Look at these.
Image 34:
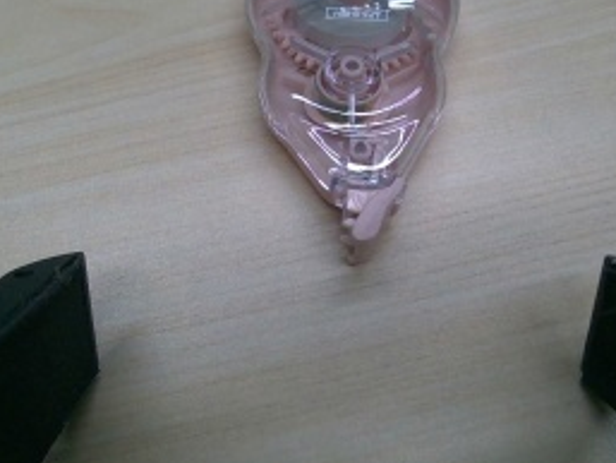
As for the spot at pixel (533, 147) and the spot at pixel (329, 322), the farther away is the spot at pixel (533, 147).
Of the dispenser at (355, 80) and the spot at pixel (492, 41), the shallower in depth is the dispenser at (355, 80).
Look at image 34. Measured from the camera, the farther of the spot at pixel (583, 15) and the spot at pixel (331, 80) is the spot at pixel (583, 15).
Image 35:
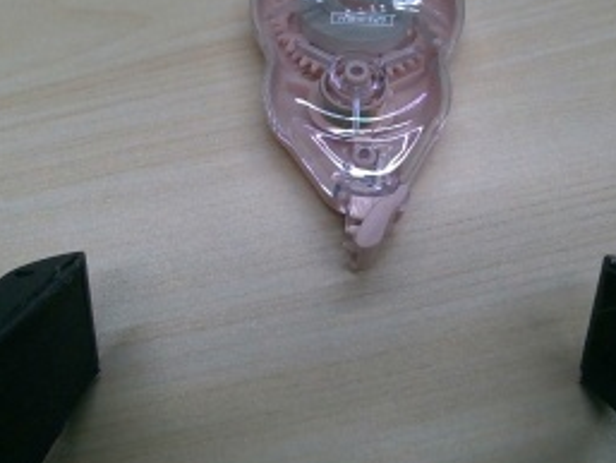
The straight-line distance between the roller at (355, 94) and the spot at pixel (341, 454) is 7.3cm.
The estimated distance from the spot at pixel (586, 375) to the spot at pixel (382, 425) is 4.0cm.
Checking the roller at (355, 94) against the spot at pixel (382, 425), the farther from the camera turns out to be the roller at (355, 94).
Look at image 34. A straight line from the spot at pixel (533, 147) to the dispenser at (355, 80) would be 4.5cm long.
